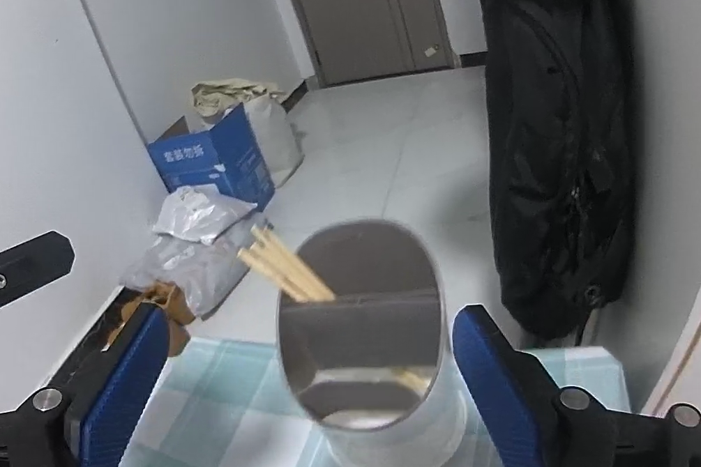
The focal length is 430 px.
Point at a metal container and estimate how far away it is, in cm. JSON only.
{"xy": [407, 416], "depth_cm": 21.8}
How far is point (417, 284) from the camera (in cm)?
26.2
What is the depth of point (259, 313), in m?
1.103
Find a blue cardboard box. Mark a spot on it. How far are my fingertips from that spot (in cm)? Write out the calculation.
Where the fingertips would meet: at (318, 311), depth ≈ 12.9 cm
Blue cardboard box: at (225, 158), depth ≈ 136.9 cm
Forward = object depth − fingertip depth = 136.9 − 12.9 = 124.0 cm
Right of the fingertips ≈ -29.0 cm
Down from the fingertips ≈ -14.9 cm
Distance = √(forward² + right² + down²) = √(124.0² + (-29.0)² + (-14.9)²) = 128.2 cm
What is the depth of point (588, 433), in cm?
6.0
